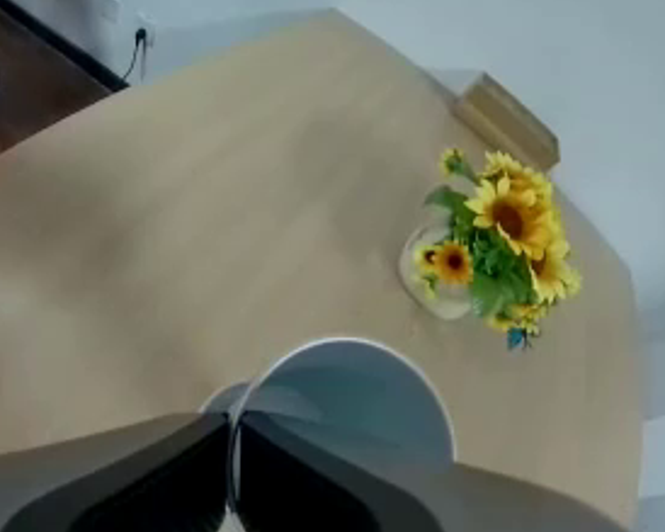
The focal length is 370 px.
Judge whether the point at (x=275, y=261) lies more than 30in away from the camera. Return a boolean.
false
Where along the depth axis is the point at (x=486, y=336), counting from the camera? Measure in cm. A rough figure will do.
Approximately 46cm.
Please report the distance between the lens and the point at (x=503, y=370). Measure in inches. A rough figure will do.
I'd estimate 18in.
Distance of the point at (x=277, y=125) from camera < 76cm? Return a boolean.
true
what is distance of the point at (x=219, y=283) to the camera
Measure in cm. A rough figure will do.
I'd estimate 32cm.
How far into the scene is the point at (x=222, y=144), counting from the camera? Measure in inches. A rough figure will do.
Roughly 16in from the viewpoint.
